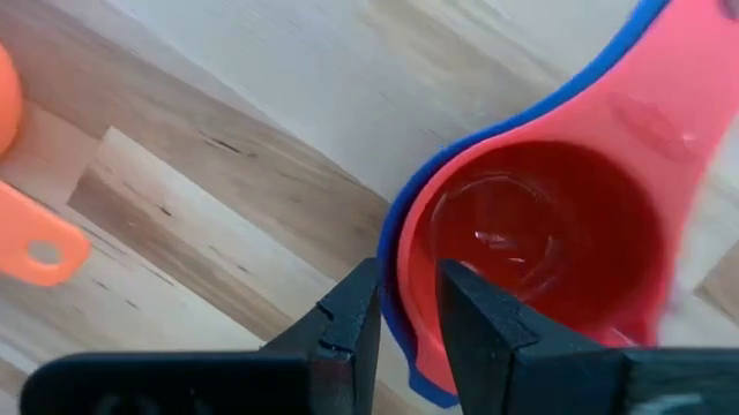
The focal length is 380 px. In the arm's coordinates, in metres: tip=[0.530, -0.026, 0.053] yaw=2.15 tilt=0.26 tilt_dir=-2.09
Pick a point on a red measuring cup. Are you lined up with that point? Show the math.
Red measuring cup: pixel (555, 205)
Going straight down, the gripper lands at: (412, 272)
Offset right in the image ≈ 0.054 m
Offset up in the image ≈ 0.015 m
Image right, in the arm's axes = (cos(yaw), sin(yaw)) = (cos(2.15), sin(2.15)) = (-0.547, 0.837)
Image up, in the arm's axes = (-sin(yaw), cos(yaw)) = (-0.837, -0.547)
Move = offset right × image right + offset up × image up = 0.054 × (-0.547, 0.837) + 0.015 × (-0.837, -0.547) = (-0.042, 0.037) m
Target = tip + move = (0.530, -0.026) + (-0.042, 0.037) = (0.488, 0.011) m
Distance to move = √((-0.042)² + 0.037²) = 0.056 m
Lined up (within 0.02 m)? 0.056 ≥ 0.02, so no
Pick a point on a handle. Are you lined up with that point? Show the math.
Handle: pixel (31, 228)
Going straight down, the gripper lands at: (412, 272)
Offset right in the image ≈ -0.136 m
Offset up in the image ≈ 0.008 m
Image right, in the arm's axes = (cos(yaw), sin(yaw)) = (cos(2.15), sin(2.15)) = (-0.547, 0.837)
Image up, in the arm's axes = (-sin(yaw), cos(yaw)) = (-0.837, -0.547)
Move = offset right × image right + offset up × image up = -0.136 × (-0.547, 0.837) + 0.008 × (-0.837, -0.547) = (0.068, -0.118) m
Target = tip + move = (0.530, -0.026) + (0.068, -0.118) = (0.598, -0.144) m
Distance to move = √(0.068² + (-0.118)²) = 0.136 m
Lined up (within 0.02 m)? 0.136 ≥ 0.02, so no
